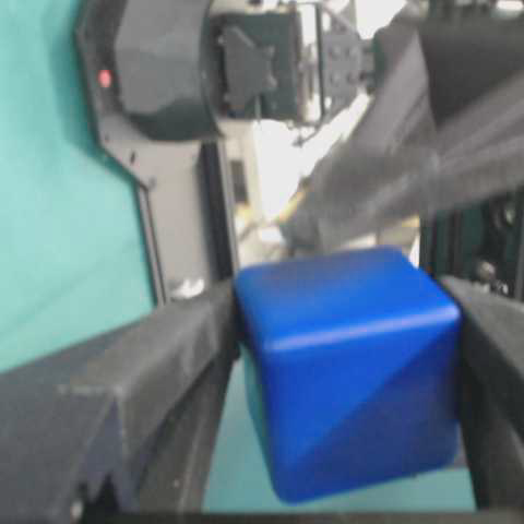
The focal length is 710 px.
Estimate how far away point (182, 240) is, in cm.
67.9
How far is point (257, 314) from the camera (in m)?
0.130
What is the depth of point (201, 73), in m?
0.521
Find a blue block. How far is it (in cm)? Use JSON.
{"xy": [353, 332], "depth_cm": 12.6}
